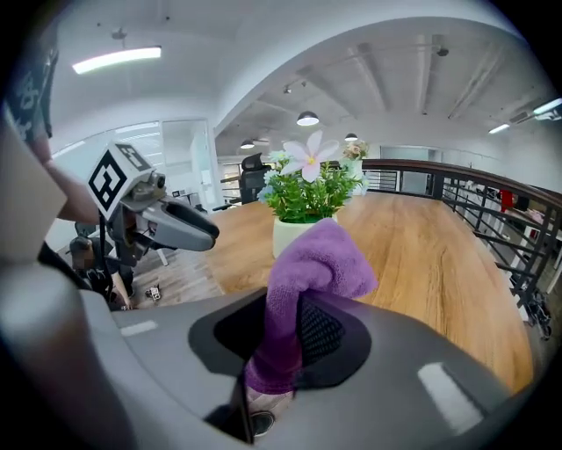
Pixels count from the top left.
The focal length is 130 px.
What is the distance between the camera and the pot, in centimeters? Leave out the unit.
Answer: 21
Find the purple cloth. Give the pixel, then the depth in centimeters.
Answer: (310, 272), 9 cm
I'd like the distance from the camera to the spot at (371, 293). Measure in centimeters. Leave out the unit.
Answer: 15
